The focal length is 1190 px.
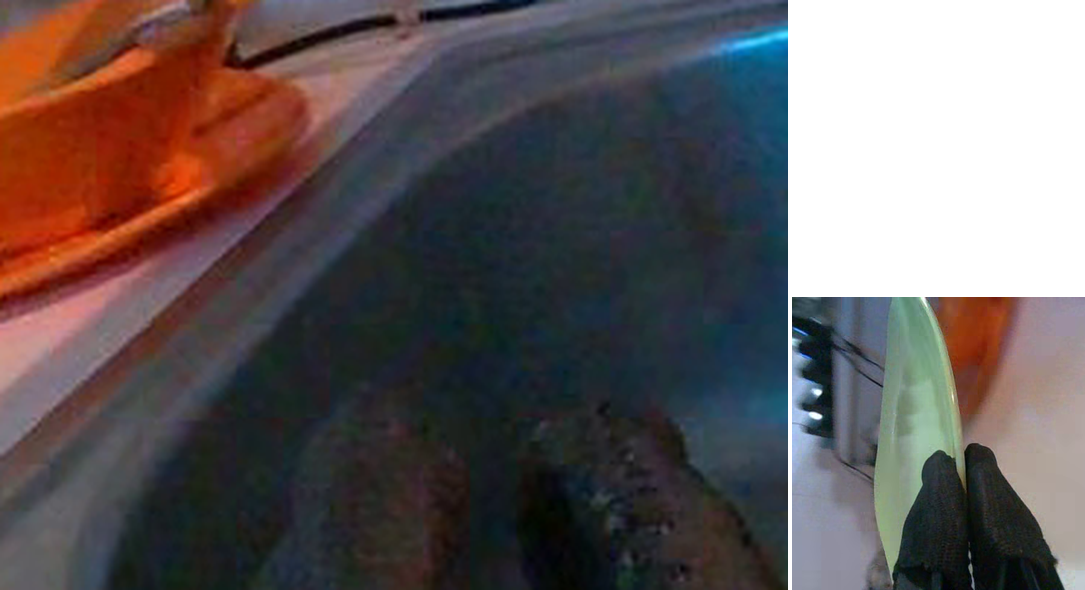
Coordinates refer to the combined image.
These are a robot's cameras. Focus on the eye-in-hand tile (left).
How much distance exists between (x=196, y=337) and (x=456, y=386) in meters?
0.10

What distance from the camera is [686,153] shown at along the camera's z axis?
41.1 cm

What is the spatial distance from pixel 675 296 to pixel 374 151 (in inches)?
4.77

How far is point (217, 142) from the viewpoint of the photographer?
0.42 meters

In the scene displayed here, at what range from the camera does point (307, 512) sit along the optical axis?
0.263 ft

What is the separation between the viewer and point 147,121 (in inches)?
15.19

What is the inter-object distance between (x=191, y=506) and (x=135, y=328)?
84mm

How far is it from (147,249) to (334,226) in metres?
0.07

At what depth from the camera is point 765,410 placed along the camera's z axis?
1.406 feet

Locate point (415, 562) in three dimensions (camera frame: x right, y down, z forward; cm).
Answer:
(0.1, 1.7, 7.3)

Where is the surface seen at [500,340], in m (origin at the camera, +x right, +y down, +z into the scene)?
(0.036, 0.016, 0.392)

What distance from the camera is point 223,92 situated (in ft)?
1.50

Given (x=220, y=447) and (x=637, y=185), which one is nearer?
(x=220, y=447)

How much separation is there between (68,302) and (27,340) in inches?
0.87

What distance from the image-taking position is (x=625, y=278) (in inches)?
16.45

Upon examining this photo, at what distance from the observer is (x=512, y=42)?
463mm

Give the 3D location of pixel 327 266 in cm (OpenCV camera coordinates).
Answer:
(-1.9, -0.7, 33.8)

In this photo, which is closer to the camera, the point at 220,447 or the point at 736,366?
the point at 220,447

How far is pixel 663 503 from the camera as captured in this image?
78 mm

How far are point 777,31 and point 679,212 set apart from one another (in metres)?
0.07
